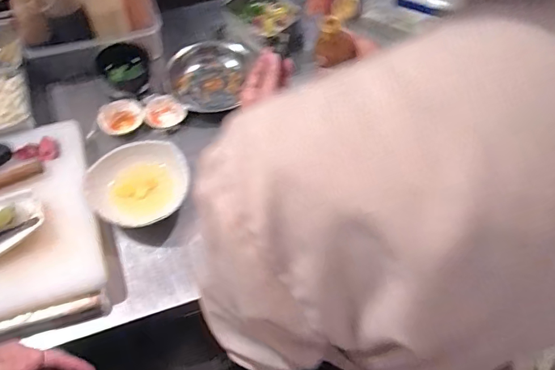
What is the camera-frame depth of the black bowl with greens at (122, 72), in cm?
78.7
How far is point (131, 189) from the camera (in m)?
0.647
